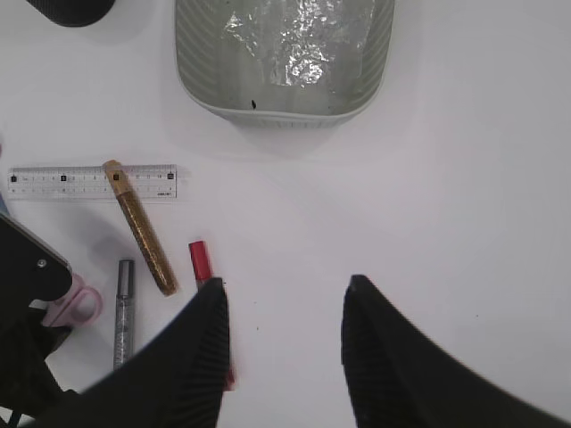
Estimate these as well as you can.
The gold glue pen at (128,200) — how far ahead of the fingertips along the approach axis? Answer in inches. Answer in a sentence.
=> Projected onto the approach axis, the distance from the fingertips to the gold glue pen at (128,200) comes to 10.0 inches.
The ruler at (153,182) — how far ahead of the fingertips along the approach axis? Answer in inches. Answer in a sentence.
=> Projected onto the approach axis, the distance from the fingertips to the ruler at (153,182) comes to 10.6 inches.
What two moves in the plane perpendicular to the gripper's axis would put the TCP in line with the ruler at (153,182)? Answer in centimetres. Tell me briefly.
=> You'd move 11.2 centimetres left and 7.9 centimetres down.
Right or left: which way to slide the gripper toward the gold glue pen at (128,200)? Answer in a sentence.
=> Horizontally, the gold glue pen at (128,200) is offset from the gripper to the left.
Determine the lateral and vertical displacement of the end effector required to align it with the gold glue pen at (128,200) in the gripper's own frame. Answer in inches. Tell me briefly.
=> It's 5.2 inches left and 3.5 inches down.
